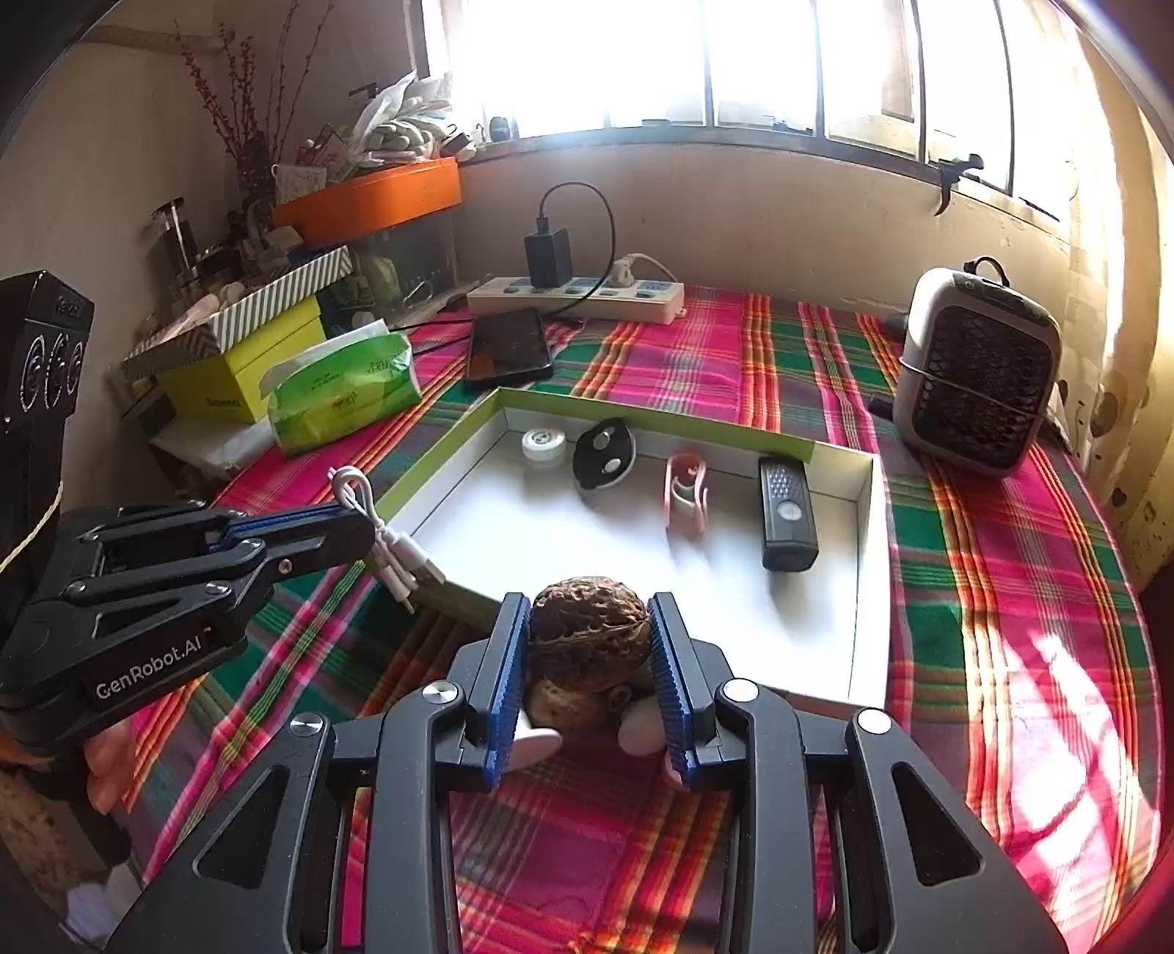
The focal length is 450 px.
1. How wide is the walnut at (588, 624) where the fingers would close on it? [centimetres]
2.9 centimetres
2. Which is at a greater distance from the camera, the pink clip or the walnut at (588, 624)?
the pink clip
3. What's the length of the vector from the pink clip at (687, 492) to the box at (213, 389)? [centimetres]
51.9 centimetres
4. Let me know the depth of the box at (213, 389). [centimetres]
38.2 centimetres
